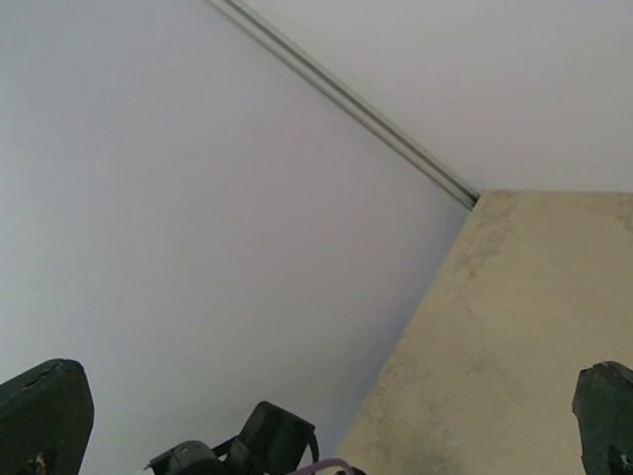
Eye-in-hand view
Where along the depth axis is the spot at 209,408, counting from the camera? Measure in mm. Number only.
862
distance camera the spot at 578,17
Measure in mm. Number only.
451
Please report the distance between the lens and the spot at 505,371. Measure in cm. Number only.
68.2
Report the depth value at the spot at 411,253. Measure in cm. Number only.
95.7
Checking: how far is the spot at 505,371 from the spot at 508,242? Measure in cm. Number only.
21.4
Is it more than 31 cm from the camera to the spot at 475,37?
Yes
